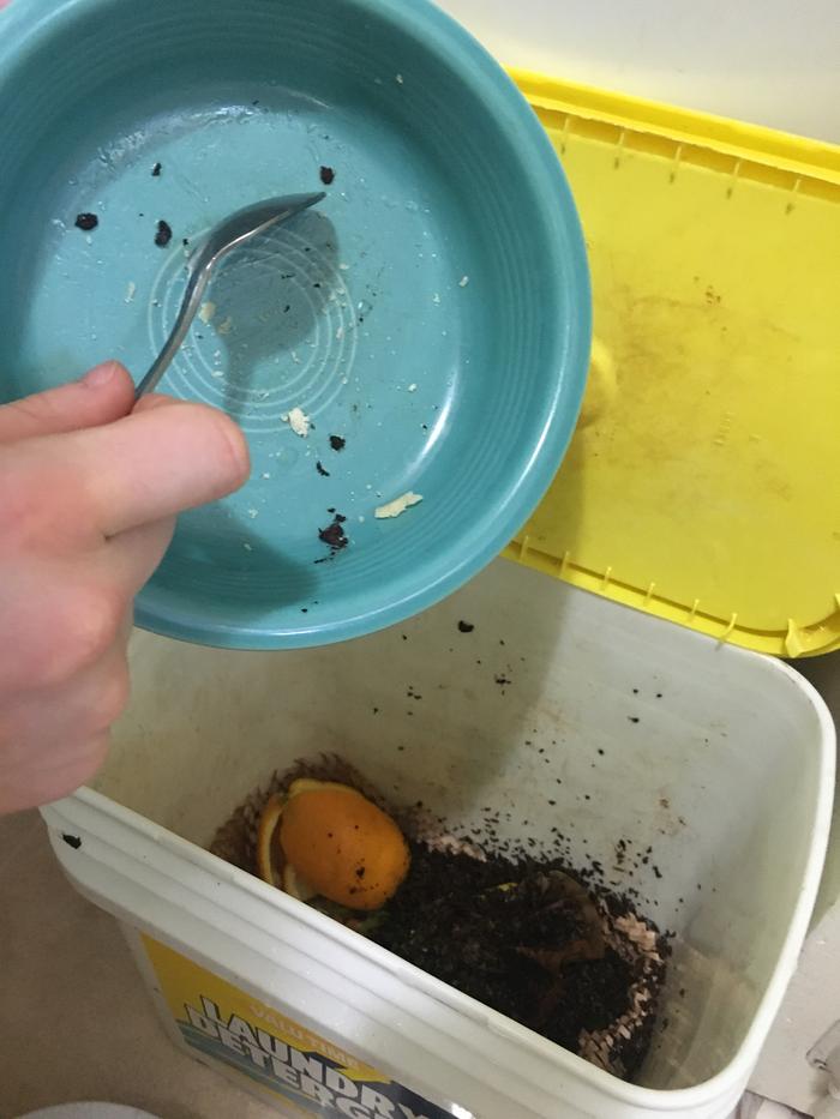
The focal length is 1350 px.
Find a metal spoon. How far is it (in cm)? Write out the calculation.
Pixel: (211, 258)
Opposite edges: (135, 397), (322, 191)
Size in the image = sqrt((322 - 135)^2 + (397 - 191)^2) = 278 px
Actual size ≈ 8.6 cm
Distance from the camera = focal length * actual size / size in the image = 1350 * 8.6 / 278 = 41.8 cm
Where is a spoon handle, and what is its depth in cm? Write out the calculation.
Pixel: (177, 331)
Opposite edges: (136, 402), (209, 266)
Size in the image = sqrt((209 - 136)^2 + (402 - 266)^2) = 154 px
Actual size ≈ 4.6 cm
Distance from the camera = focal length * actual size / size in the image = 1350 * 4.6 / 154 = 40.3 cm
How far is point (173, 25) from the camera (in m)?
0.402
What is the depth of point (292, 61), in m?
0.418
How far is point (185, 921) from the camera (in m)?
0.444
